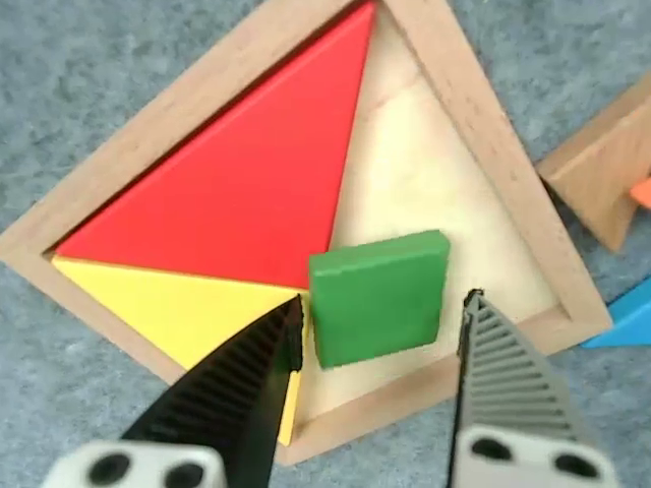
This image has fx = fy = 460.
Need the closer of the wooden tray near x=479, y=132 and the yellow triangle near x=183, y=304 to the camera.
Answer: the wooden tray
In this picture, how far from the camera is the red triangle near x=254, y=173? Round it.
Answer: ~10cm
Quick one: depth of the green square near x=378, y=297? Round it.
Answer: ~12cm
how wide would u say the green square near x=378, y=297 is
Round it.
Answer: ~4cm
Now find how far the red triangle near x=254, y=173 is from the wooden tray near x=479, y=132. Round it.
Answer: ~5cm
